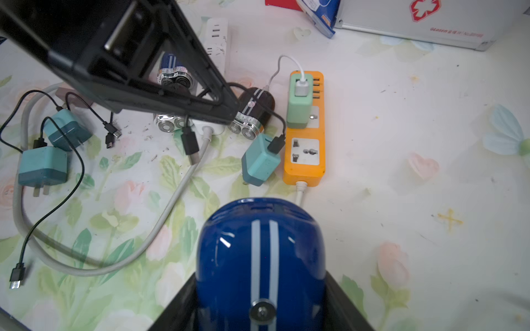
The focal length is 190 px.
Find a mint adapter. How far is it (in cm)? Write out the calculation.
Position in the image: (299, 105)
Edges: (288, 99), (312, 101)
Apparent size = sqrt((312 - 288)^2 + (101 - 99)^2) = 24 px
Physical size: about 2.5 cm
Distance from the camera = focal length * physical size / apparent size = 190 * 2.5 / 24 = 19.8 cm
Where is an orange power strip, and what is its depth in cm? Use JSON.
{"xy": [304, 149], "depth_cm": 22.6}
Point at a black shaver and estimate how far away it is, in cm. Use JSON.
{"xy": [255, 112], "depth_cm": 24.8}
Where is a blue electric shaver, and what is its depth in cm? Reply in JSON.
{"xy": [259, 246], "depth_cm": 6.4}
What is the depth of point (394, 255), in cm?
20.9
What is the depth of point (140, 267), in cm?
21.5
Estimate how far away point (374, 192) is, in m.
0.23
